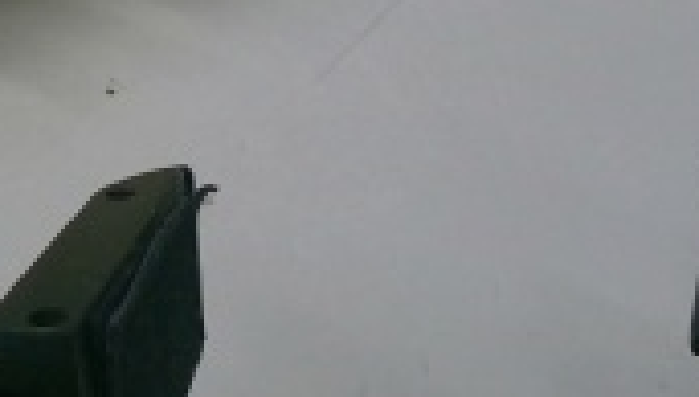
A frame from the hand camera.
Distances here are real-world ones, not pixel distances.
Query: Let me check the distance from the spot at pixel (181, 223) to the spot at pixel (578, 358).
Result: 0.108 m
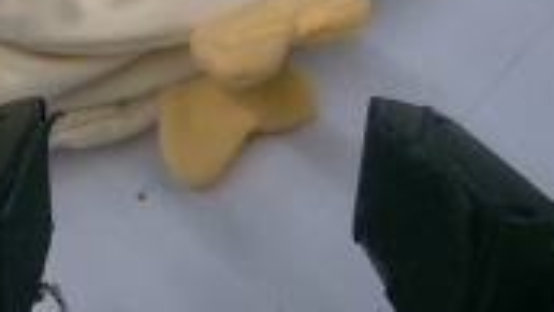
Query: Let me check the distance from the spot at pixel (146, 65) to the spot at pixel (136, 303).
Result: 0.062 m
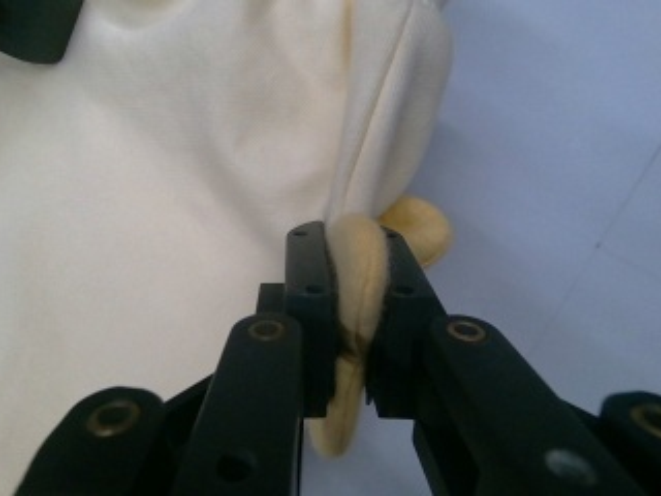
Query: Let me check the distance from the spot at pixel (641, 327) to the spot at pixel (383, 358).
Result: 0.085 m
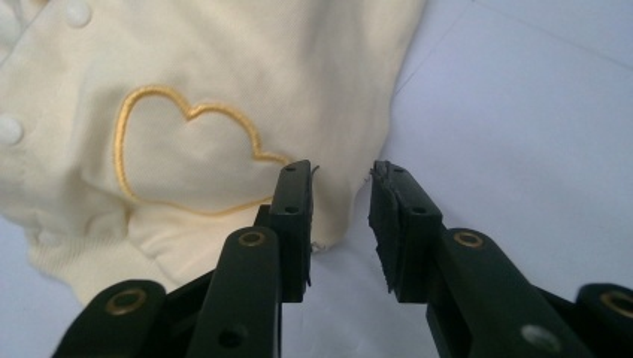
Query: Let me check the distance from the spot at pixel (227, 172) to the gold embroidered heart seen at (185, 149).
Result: 0.020 m
